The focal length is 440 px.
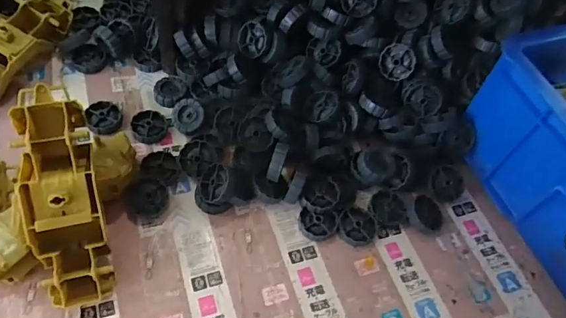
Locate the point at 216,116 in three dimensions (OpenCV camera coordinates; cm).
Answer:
(-7.4, -4.6, 47.8)

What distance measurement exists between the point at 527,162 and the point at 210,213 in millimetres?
313

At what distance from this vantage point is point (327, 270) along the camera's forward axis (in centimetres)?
41.8

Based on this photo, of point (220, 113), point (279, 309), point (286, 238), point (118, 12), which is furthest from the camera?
point (118, 12)

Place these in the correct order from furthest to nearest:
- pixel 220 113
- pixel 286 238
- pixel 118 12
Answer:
pixel 118 12
pixel 220 113
pixel 286 238

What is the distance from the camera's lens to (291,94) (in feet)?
1.553

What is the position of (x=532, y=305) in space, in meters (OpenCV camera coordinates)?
(0.237, 0.140, 0.421)

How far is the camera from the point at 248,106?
1.640 ft

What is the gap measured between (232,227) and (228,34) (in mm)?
221

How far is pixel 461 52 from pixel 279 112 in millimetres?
227

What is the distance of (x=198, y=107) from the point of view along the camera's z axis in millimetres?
475

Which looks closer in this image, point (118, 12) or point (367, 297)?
point (367, 297)

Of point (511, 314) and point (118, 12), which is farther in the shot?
point (118, 12)

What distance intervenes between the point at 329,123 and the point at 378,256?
0.147m

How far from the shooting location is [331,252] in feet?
1.405

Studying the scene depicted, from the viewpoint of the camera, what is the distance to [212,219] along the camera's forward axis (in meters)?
0.431

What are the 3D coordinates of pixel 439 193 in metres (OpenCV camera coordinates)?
(0.168, 0.037, 0.473)

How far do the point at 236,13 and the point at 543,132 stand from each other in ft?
1.075

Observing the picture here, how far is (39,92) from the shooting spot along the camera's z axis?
34.4 centimetres

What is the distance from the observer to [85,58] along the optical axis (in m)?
0.509

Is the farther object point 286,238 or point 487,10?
point 487,10

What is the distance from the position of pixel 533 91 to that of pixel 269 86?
0.260 meters

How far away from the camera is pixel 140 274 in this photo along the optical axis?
1.272ft
